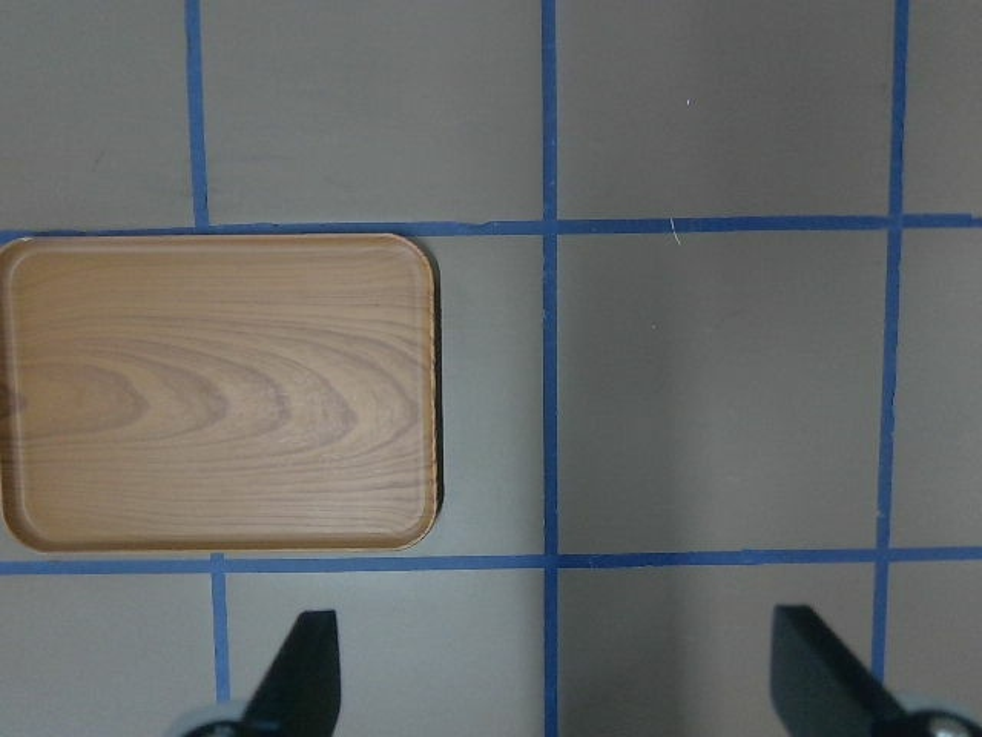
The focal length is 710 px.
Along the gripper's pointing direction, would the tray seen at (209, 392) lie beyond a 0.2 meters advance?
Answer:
yep
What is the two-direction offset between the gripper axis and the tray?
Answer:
Shift it 0.218 meters to the left and 0.003 meters up.
